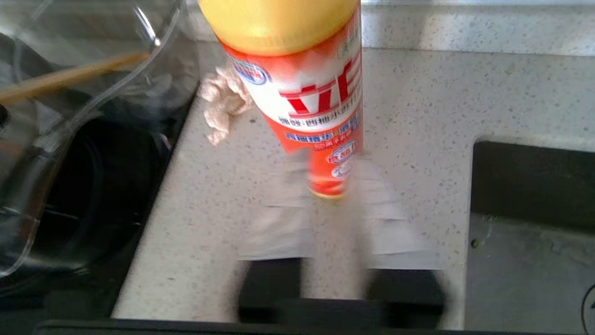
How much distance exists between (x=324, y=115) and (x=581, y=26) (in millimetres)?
309

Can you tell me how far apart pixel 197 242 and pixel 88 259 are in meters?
0.10

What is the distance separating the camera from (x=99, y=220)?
285 mm

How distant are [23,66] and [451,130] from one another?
0.43 m

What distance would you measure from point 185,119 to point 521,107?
0.34 m

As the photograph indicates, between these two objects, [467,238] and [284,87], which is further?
[467,238]

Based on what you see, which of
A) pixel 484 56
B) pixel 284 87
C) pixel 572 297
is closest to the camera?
pixel 284 87

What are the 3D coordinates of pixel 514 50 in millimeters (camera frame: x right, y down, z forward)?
(213, -118, 292)

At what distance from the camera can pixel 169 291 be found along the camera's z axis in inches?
10.46

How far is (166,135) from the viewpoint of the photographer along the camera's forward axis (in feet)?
1.10

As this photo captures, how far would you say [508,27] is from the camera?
285mm

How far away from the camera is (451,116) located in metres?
0.28

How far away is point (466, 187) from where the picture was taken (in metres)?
0.26

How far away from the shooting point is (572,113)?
0.27m

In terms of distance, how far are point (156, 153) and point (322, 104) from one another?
25.8cm

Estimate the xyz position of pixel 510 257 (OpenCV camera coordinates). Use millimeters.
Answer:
(170, 69, 237)

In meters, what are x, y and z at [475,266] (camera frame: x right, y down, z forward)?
(0.141, 0.076, 0.236)

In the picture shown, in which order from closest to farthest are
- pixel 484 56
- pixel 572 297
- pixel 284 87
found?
pixel 284 87 < pixel 572 297 < pixel 484 56

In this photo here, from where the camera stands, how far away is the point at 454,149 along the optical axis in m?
0.27

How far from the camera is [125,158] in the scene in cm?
31.7

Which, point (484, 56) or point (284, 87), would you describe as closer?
point (284, 87)

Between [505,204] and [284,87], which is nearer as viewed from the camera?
[284,87]

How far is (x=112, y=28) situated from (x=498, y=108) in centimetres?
41.7
